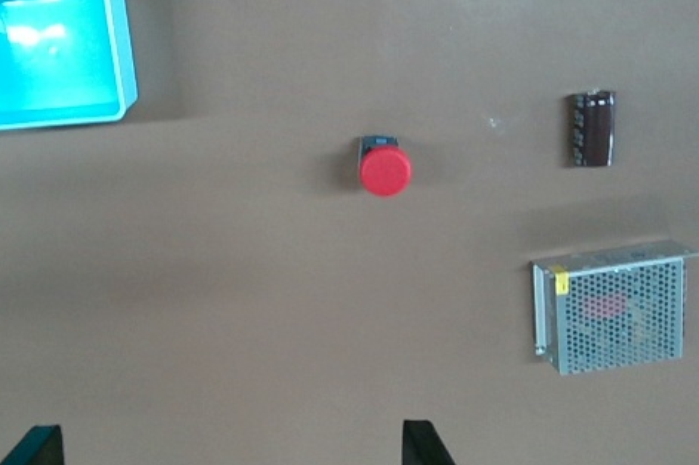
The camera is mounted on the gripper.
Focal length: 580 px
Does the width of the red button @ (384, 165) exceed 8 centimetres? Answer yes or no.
no
